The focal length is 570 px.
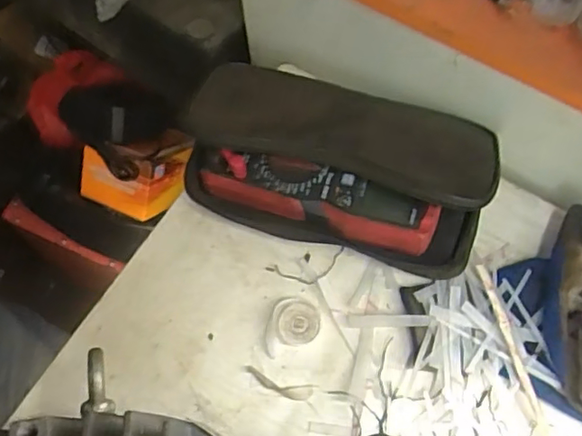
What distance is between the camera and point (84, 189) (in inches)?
29.19

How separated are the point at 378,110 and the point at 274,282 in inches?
6.32

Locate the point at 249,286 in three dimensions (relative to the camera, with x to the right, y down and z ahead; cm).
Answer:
(-3.3, 5.4, 44.9)

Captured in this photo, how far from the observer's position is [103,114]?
739 mm

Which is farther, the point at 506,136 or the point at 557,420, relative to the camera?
the point at 506,136

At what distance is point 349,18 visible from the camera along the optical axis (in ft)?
1.516

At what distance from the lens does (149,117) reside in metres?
0.751

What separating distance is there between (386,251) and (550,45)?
189mm

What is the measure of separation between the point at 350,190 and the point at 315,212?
3.1cm

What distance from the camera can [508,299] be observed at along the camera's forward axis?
0.436 metres

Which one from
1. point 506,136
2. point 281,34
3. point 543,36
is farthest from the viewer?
point 281,34

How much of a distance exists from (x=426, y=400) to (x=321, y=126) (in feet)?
0.713

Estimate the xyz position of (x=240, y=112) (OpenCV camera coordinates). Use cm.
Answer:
(-3.8, -8.1, 43.4)

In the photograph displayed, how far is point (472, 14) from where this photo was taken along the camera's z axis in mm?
417

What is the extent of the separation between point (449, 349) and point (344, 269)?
99 mm

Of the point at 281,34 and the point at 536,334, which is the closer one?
the point at 536,334

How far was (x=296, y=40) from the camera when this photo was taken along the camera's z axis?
1.728 feet

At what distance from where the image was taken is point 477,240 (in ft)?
1.511

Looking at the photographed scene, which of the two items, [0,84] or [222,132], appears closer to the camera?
[222,132]

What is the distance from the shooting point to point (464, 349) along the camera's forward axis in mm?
421

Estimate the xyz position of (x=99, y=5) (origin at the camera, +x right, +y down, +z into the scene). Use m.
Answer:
(-0.194, -0.215, 0.576)

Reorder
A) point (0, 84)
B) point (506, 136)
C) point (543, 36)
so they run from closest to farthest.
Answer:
point (543, 36) < point (506, 136) < point (0, 84)

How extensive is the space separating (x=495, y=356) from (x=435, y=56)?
9.19 inches
